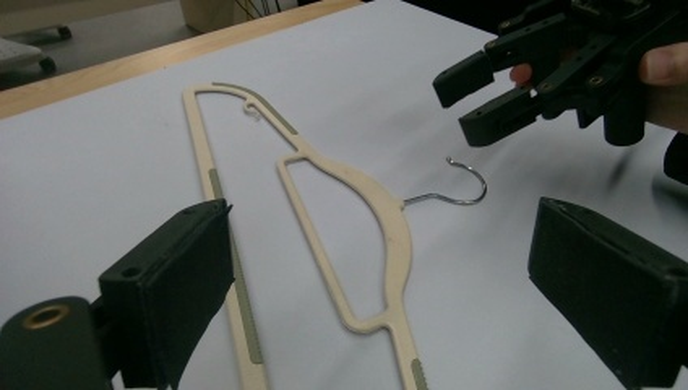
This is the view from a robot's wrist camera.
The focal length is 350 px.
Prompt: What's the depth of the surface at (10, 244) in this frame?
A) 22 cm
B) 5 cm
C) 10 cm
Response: A)

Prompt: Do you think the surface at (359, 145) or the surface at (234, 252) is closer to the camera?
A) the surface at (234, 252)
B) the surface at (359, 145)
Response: A)

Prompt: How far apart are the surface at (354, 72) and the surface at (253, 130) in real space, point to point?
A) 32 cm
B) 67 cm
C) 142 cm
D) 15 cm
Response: D)

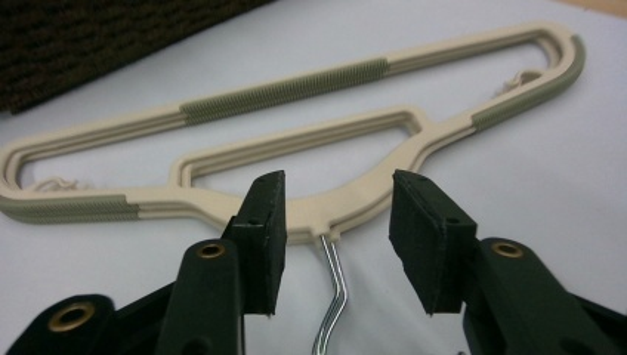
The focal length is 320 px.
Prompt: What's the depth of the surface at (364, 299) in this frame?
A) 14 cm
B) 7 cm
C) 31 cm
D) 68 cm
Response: A)

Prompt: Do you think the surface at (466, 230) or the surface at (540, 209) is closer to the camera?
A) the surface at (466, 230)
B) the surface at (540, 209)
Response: A)

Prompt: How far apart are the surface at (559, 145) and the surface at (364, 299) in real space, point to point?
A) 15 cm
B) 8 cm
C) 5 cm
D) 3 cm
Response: A)

